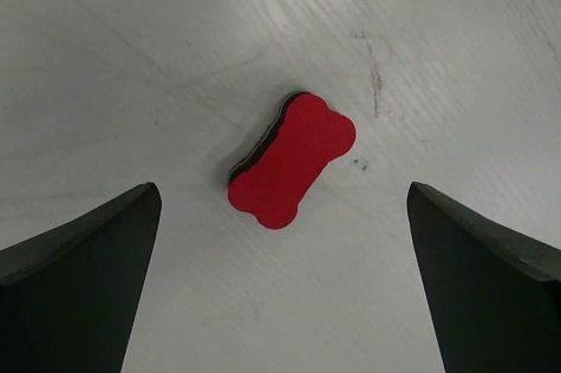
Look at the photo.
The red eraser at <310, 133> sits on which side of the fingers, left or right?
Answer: right
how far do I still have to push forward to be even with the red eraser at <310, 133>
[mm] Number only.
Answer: 71
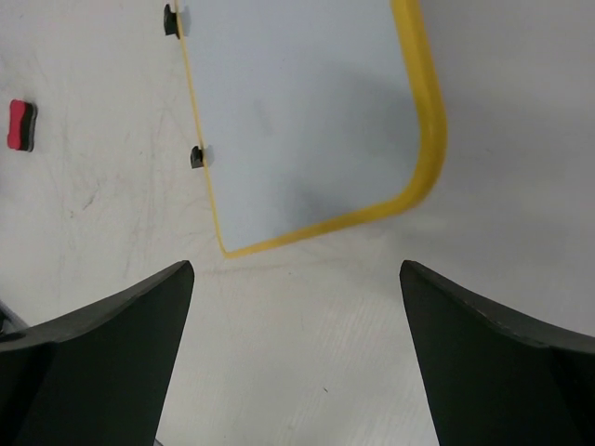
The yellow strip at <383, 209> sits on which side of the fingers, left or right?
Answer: right
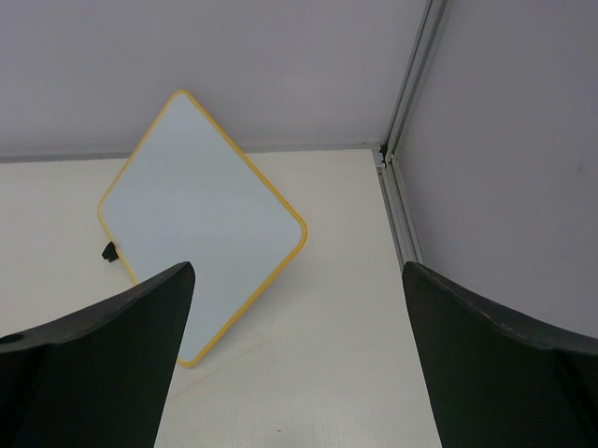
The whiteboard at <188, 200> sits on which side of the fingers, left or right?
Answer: left
